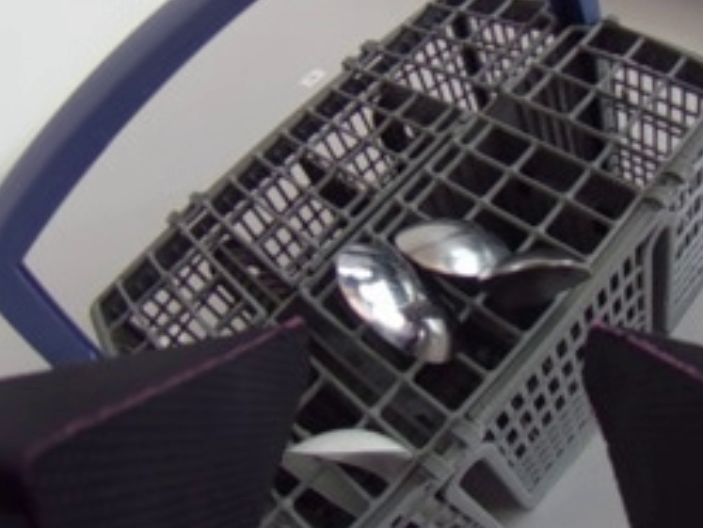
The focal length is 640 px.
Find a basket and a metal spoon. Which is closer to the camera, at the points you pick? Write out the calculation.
Basket: at (515, 117), depth ≈ 23.1 cm
Metal spoon: at (391, 300), depth ≈ 15.3 cm
Comparison: 15.3 < 23.1
Closer to the camera: metal spoon
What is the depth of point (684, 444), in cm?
6.8
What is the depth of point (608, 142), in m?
0.202
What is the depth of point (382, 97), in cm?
25.8
